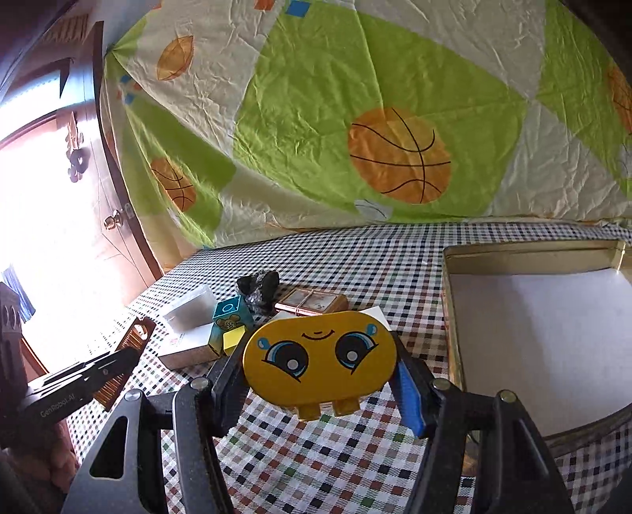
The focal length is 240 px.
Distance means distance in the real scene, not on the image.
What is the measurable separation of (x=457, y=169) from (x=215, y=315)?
0.381m

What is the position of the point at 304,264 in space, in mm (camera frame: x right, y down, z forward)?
(-23, -13, 386)

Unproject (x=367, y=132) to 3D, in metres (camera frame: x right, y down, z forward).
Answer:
(0.074, -0.210, 0.318)

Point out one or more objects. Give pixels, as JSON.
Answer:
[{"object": "open gold tin", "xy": [529, 259]}]

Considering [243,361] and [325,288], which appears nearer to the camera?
[243,361]

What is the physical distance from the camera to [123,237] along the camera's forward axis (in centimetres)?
67.3

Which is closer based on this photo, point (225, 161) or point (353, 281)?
point (353, 281)

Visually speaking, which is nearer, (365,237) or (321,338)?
(321,338)

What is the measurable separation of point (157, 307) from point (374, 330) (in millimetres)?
450

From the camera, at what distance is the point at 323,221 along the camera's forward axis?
1.538 ft

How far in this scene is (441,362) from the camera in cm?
16.8

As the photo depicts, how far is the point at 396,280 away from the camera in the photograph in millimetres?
283

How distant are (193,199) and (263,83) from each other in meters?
0.326

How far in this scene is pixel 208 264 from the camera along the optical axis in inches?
20.52

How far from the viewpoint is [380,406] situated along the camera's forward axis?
0.153 meters

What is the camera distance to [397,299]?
0.253m

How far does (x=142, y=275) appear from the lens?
0.756 meters

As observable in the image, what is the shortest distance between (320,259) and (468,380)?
0.282m
